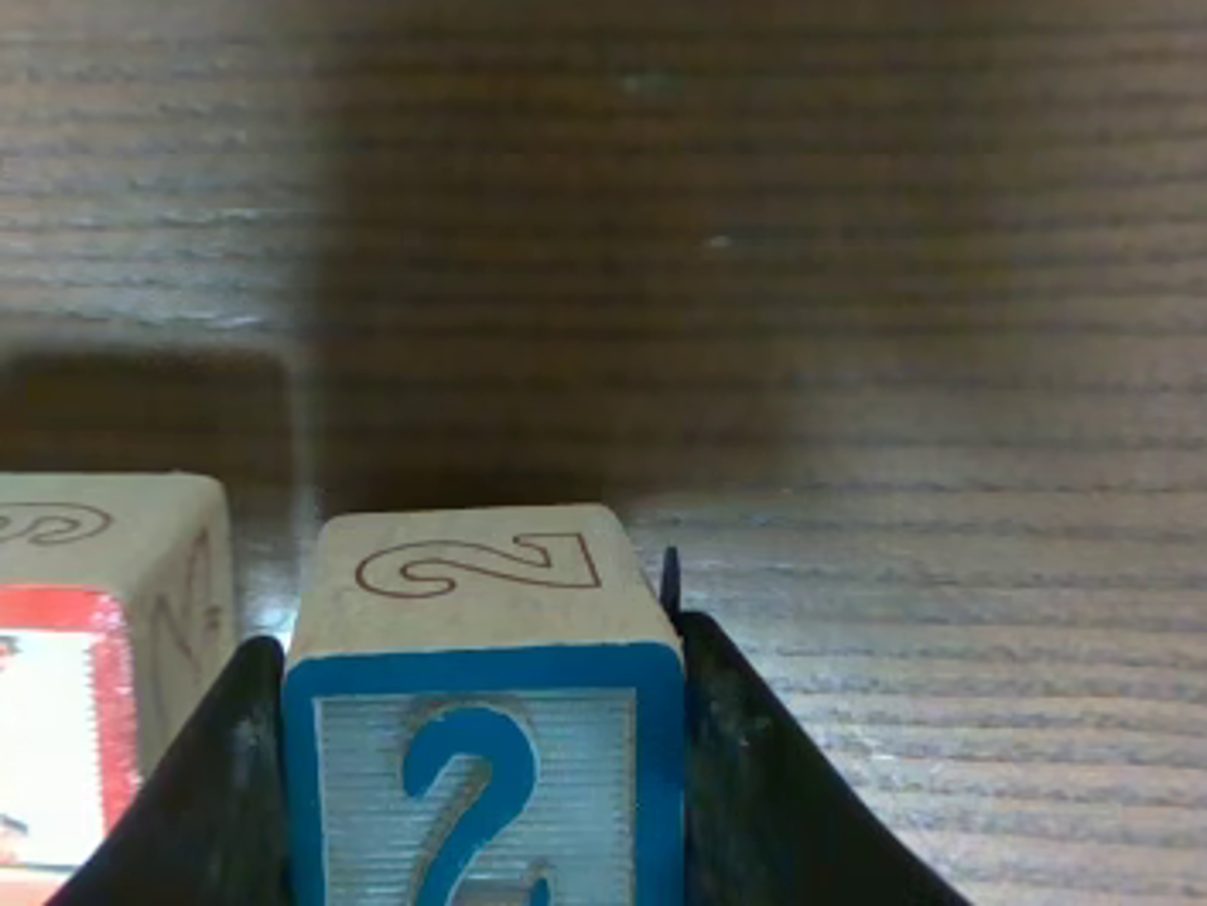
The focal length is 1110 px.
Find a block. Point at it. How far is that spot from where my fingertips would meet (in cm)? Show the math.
Where the fingertips would meet: pixel (452, 733), depth ~ 9.5 cm
Block: pixel (483, 675), depth ~ 7.8 cm
Forward = object depth - fingertip depth = 7.8 - 9.5 = -1.7 cm
Right of the fingertips ~ 0.2 cm
Down from the fingertips ~ -1.0 cm
Distance = sqrt(forward**2 + right**2 + down**2) = sqrt((-1.7)**2 + 0.2**2 + (-1.0)**2) = 2.0 cm
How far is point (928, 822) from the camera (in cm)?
11.9
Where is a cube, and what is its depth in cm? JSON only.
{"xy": [11, 634], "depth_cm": 9.0}
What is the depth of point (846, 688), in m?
0.12
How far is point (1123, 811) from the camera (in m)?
0.12
